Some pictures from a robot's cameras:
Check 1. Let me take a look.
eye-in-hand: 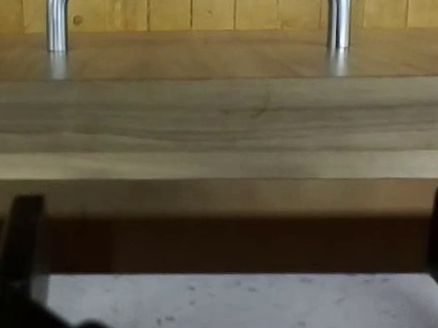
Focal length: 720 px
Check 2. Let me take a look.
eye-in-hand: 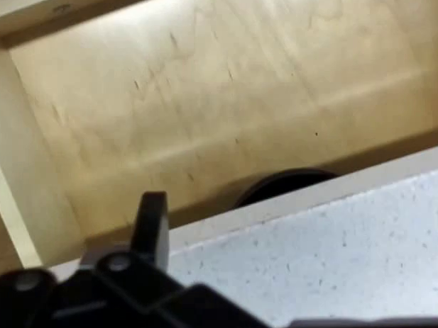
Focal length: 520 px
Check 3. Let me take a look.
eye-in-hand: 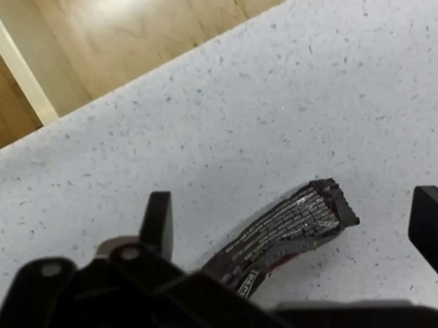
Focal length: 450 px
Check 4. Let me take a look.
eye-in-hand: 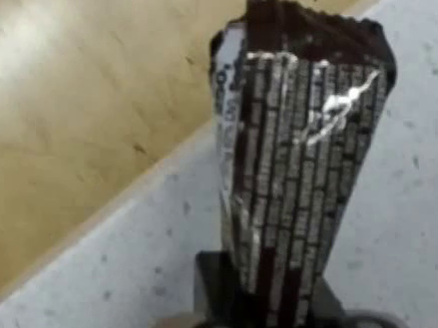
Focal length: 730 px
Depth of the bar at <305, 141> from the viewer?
~131 millimetres.

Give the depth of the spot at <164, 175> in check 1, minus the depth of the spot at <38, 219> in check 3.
-53 millimetres.

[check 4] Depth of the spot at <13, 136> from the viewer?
~353 millimetres.

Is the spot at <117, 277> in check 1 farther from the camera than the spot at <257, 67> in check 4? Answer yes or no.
Yes.

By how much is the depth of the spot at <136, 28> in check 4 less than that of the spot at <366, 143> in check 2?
66 millimetres.

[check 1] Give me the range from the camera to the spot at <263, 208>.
~308 millimetres.

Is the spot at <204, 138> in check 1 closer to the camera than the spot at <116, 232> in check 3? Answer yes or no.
Yes.

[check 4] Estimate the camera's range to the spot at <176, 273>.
~211 millimetres.

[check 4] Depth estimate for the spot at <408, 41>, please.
~212 millimetres.

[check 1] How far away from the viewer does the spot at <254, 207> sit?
~308 millimetres.

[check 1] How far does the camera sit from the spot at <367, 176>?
~208 millimetres.

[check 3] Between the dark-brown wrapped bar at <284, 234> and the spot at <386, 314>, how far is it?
~155 millimetres.

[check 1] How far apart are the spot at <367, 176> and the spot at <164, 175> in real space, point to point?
~56 millimetres.

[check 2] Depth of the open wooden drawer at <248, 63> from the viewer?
~407 millimetres.

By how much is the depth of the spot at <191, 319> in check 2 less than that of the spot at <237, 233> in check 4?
47 millimetres.

